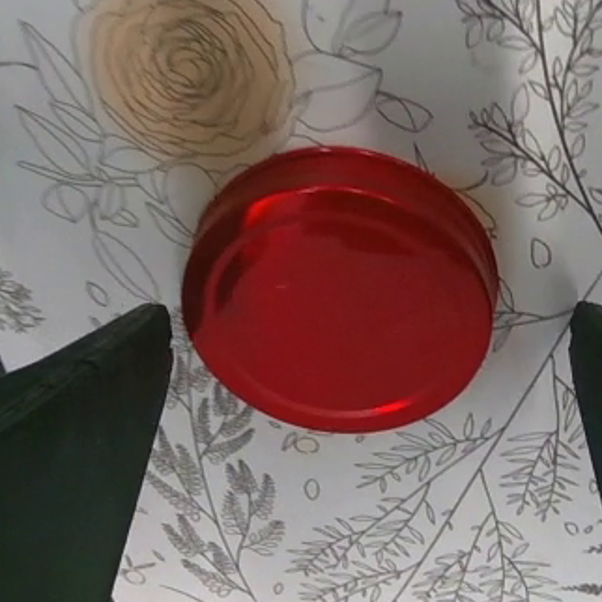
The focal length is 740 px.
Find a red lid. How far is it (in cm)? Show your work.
Position in the image: (341, 286)
Edges: (189, 259), (490, 320)
Size in the image = √((490 - 189)² + (320 - 259)²) = 307 px
True size ≈ 6.0 cm
Depth = focal length × true size / size in the image = 740 × 6.0 / 307 = 14.5 cm
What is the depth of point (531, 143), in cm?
13.6
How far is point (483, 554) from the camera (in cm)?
19.9
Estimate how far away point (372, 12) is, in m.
0.126
